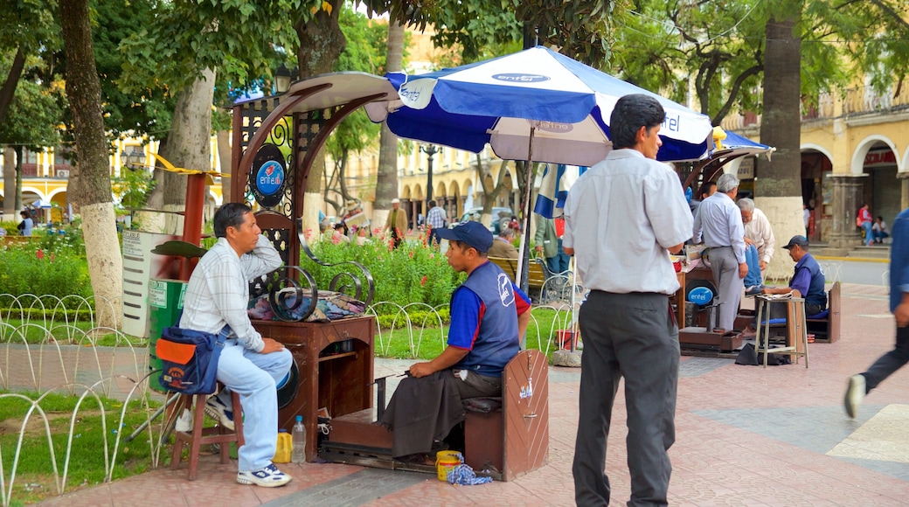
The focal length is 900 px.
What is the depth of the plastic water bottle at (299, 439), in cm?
557.4
